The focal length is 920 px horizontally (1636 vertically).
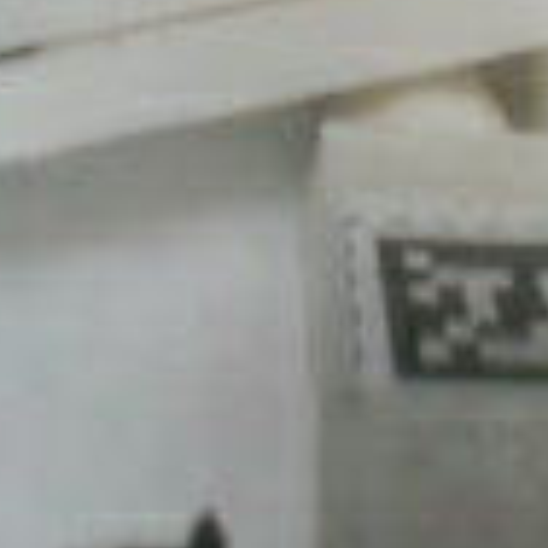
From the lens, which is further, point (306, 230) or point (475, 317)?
point (306, 230)

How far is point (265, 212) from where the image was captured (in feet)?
0.470

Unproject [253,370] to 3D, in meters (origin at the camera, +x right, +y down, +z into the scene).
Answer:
(-0.003, 0.008, 0.148)

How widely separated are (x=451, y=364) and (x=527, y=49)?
4.4cm

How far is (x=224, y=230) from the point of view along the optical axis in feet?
0.473

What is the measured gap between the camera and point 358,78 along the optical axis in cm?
11.0

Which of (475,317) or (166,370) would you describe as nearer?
(475,317)

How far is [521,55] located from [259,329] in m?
0.051

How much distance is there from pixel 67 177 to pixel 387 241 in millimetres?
68

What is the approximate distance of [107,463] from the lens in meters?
0.152

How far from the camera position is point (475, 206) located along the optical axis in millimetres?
96

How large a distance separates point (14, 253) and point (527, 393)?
96mm

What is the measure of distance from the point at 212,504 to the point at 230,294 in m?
0.020

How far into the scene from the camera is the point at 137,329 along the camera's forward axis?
0.485 feet

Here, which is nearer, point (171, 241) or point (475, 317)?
point (475, 317)

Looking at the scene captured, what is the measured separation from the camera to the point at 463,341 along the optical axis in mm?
76

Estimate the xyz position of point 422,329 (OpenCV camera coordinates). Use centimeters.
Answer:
(1.3, 0.3, 7.8)

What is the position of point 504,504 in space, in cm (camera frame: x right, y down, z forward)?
(1.5, 0.9, 6.2)

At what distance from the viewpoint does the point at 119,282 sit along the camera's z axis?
0.481ft

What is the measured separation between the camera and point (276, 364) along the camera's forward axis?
148 mm

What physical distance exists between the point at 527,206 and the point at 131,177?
69mm
